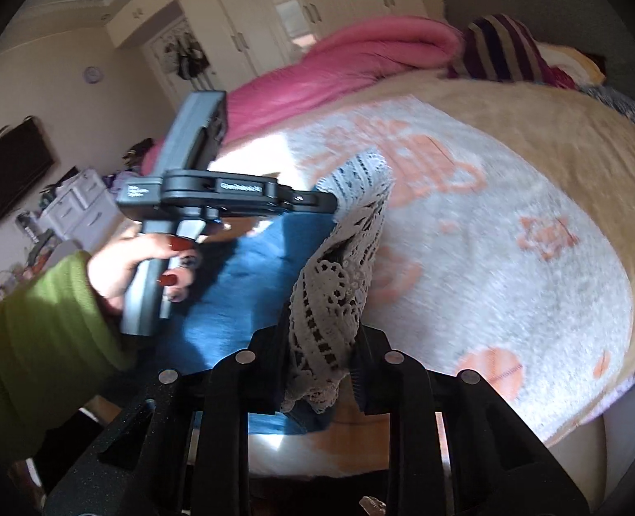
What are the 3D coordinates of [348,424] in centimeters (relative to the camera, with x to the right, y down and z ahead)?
(2.0, 10.8, 13.9)

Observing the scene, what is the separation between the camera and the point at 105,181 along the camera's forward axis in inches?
53.58

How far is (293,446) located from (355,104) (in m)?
0.774

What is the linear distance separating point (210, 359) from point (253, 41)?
2841mm

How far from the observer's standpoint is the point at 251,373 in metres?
0.071

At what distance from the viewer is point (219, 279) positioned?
0.837 feet

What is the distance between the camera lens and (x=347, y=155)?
38.1cm

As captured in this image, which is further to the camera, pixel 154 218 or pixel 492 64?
pixel 492 64

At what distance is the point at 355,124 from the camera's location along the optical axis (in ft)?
1.562

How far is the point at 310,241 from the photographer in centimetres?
23.9

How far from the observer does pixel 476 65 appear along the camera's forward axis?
0.531 m

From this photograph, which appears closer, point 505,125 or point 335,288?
point 335,288

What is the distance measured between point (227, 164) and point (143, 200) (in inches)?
20.78

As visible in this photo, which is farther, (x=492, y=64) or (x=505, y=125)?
(x=492, y=64)

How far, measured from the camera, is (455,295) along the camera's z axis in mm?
158

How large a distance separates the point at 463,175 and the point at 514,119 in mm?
253

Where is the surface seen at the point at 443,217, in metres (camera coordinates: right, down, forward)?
(0.118, -0.037, 0.214)

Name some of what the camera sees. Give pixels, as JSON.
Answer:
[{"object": "green sleeve", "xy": [44, 316]}]
